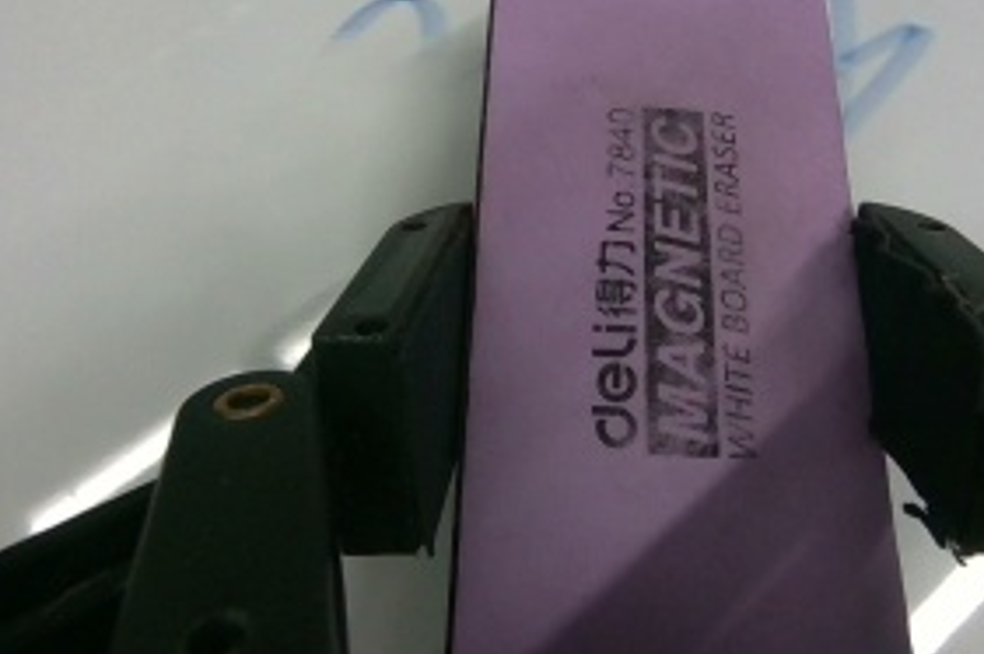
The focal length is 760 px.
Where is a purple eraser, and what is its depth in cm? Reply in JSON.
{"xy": [677, 505], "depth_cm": 7.8}
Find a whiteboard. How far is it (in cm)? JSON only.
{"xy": [166, 50], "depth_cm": 13.9}
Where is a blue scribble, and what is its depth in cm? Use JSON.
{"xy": [425, 5], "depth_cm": 14.6}
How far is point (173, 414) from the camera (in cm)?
11.6
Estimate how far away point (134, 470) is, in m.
0.113
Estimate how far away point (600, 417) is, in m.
0.080
